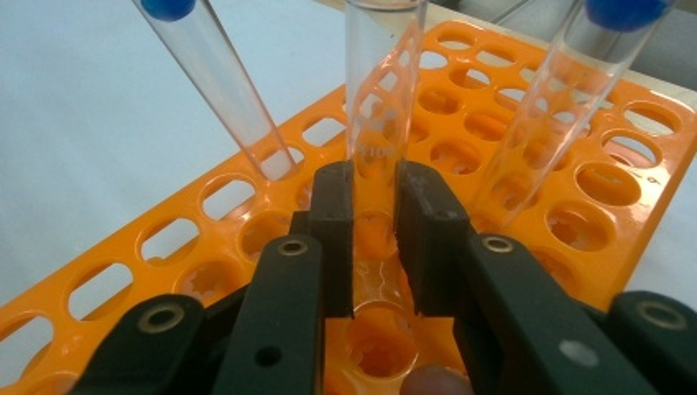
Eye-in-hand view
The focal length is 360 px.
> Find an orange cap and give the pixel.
Not in the image.
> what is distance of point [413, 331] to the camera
3.4 in.
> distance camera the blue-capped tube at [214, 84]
3.7 in.
